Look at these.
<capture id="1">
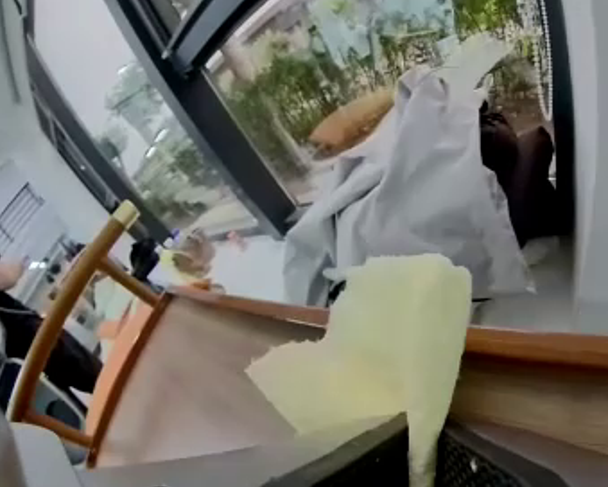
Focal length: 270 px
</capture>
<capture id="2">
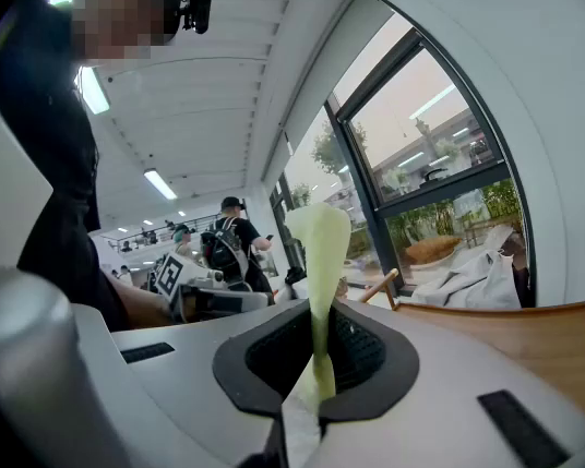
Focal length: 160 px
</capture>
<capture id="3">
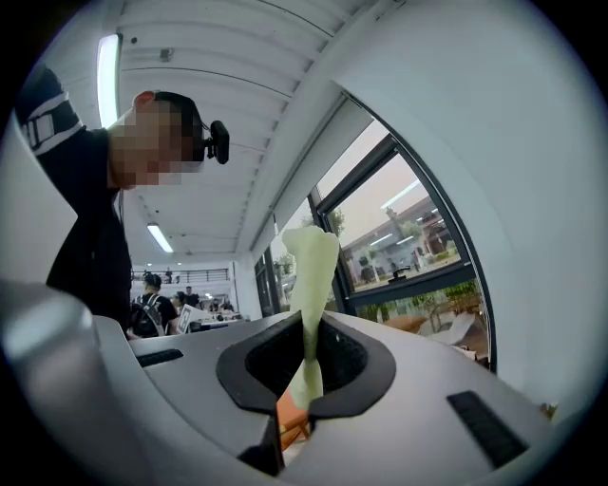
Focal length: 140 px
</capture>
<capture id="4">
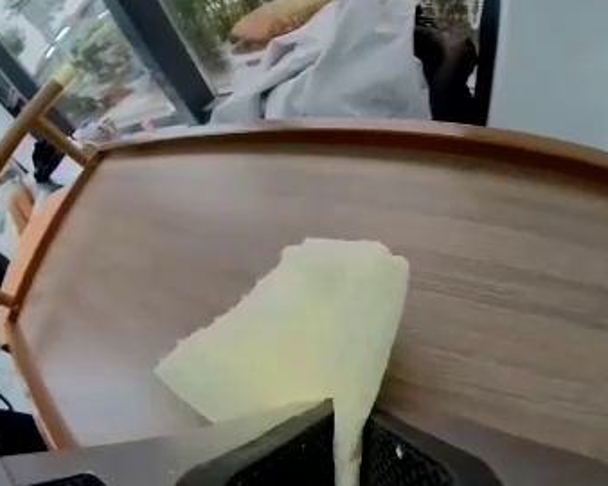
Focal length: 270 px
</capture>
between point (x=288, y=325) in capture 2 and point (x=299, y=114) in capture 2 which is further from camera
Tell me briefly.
Point (x=299, y=114) in capture 2.
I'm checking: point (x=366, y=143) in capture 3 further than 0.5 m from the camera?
yes
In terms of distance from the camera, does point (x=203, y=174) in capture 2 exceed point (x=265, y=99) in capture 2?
yes
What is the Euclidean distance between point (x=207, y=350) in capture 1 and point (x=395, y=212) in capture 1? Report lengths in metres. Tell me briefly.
0.236 m
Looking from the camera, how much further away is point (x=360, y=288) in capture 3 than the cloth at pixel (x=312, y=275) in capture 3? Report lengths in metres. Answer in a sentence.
That's about 0.914 m.
